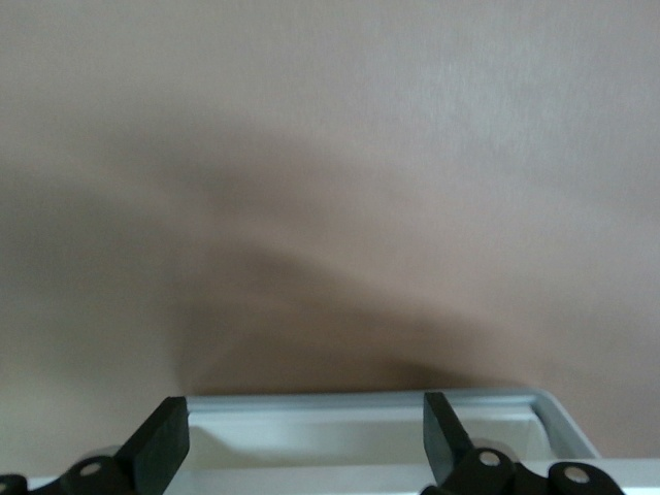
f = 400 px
State the gripper-frame displacement from the fingertips to the shallow white tray-like drawer @ (361,414). Give it in centimetres. Answer in a sentence.
Answer: The fingertips need to go 3.0cm to the right, 6.2cm down and 11.1cm forward.
